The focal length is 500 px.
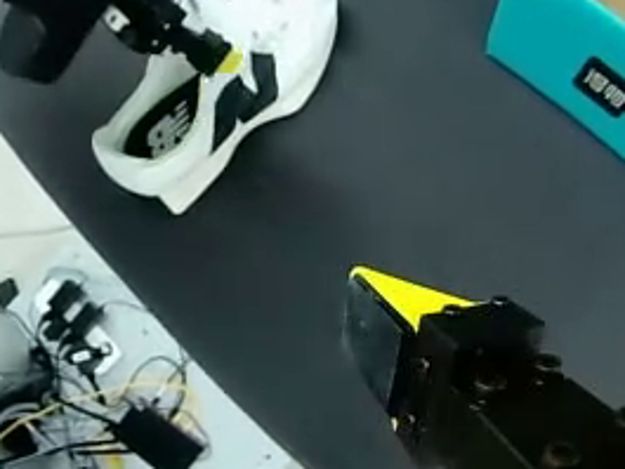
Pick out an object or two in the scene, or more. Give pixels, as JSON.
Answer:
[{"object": "shoe", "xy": [206, 88]}]

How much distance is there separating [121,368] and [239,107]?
35.95 inches

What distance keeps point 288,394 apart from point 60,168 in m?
0.35

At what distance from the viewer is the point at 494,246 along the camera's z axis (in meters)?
0.45

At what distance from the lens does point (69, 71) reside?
0.53 meters

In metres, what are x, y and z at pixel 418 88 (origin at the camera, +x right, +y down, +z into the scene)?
(0.110, -0.138, 0.477)

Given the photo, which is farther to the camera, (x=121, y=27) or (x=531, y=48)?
(x=531, y=48)

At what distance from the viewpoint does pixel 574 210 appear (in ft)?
1.46

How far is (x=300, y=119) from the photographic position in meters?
0.49

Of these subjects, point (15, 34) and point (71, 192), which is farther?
point (71, 192)

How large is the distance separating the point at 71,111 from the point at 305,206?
297 mm

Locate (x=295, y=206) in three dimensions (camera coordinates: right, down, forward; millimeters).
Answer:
(-16, -27, 476)

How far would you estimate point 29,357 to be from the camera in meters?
1.09

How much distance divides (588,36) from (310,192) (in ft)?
0.95

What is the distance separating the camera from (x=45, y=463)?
104.1cm

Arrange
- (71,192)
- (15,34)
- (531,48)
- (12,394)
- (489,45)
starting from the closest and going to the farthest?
1. (15,34)
2. (531,48)
3. (489,45)
4. (71,192)
5. (12,394)

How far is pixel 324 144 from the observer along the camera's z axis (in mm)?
480

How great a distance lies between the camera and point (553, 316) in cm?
43.4
